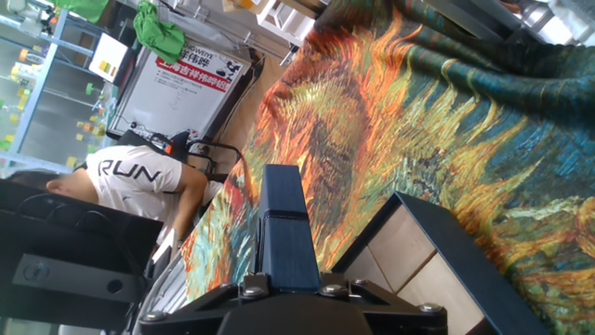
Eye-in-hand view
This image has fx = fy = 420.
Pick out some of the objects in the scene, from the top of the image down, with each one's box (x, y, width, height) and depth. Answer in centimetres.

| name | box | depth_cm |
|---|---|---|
| green cloth | [134, 1, 51, 63] | 266.3 |
| black computer monitor | [88, 33, 46, 53] | 301.1 |
| whiteboard | [109, 43, 140, 93] | 312.0 |
| red and white banner | [156, 58, 75, 34] | 304.8 |
| black computer monitor | [0, 180, 163, 150] | 115.3 |

